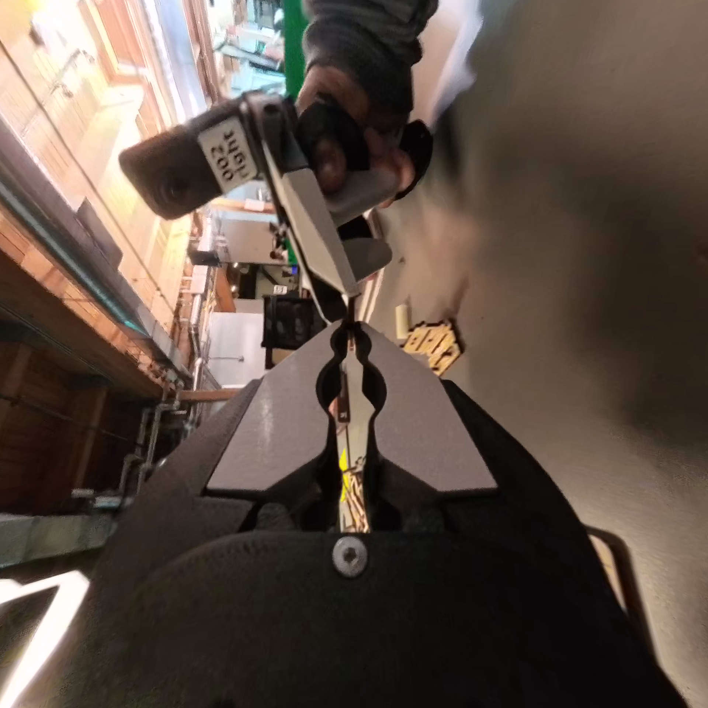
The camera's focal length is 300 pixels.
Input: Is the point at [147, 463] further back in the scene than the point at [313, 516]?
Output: yes
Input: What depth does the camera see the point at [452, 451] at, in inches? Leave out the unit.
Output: 2.9
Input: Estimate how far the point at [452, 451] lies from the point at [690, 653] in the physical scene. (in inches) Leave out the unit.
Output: 2.9
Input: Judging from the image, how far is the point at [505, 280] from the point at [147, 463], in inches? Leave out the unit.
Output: 208.5
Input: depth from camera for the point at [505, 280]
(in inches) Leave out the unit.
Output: 5.3
